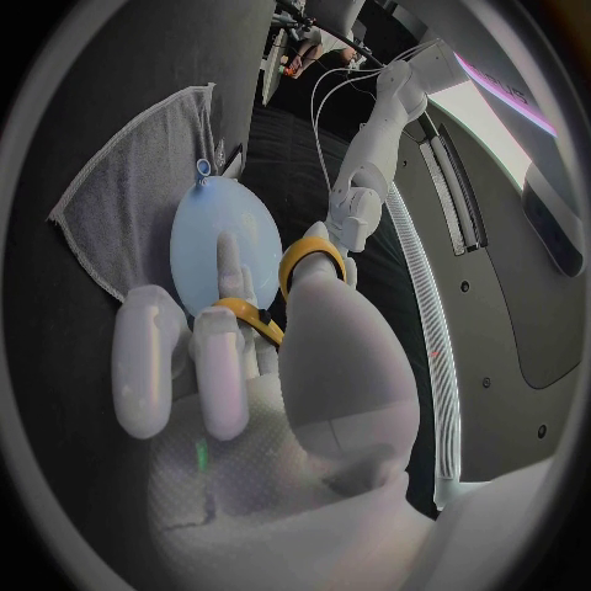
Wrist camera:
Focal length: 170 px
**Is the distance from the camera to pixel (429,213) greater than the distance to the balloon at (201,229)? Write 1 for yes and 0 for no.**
1

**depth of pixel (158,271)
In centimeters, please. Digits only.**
17.6

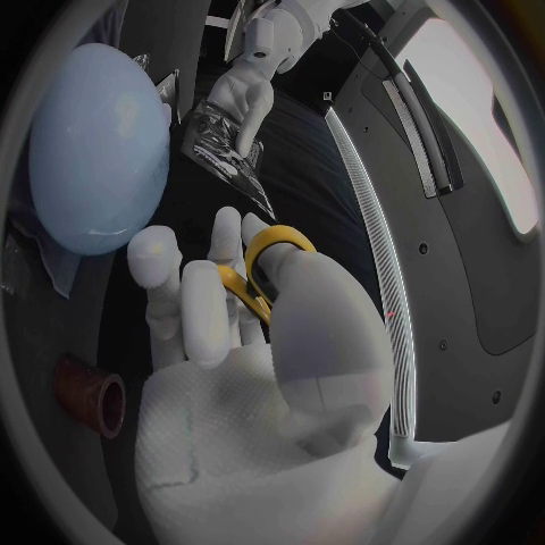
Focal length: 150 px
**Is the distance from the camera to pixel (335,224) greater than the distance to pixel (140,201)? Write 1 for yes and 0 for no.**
1

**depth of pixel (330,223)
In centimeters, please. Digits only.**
112.7

